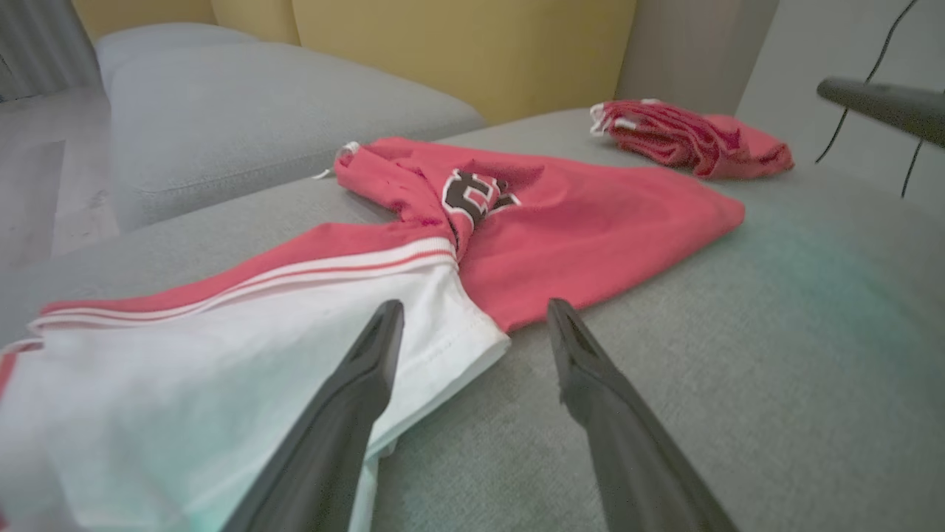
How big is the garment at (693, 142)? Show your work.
Physical span ≈ 19.8 cm
Edge pixels: (593, 120), (793, 164)
Span in pixels = √((793 − 593)² + (164 − 120)²) = 205 px
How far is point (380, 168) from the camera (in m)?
0.247
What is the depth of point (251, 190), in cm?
44.5
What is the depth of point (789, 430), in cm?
15.3
